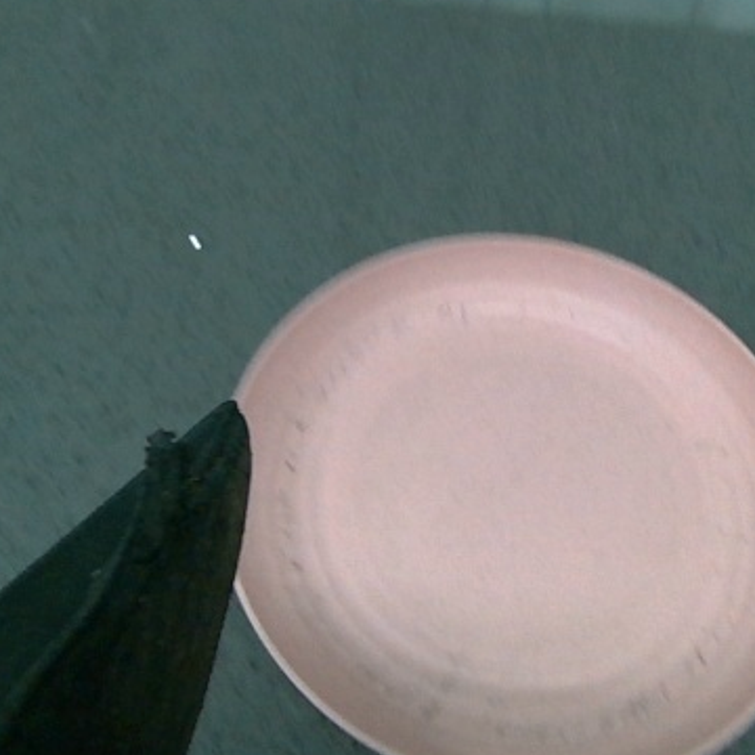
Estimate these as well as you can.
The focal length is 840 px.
To center the salmon-pink plate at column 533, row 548 on the gripper's axis, what sideways and vertical motion is required? Answer: 2.4 centimetres to the right, then 18.1 centimetres down
I'd like the distance from the camera to the salmon-pink plate. Answer: around 32.0 centimetres
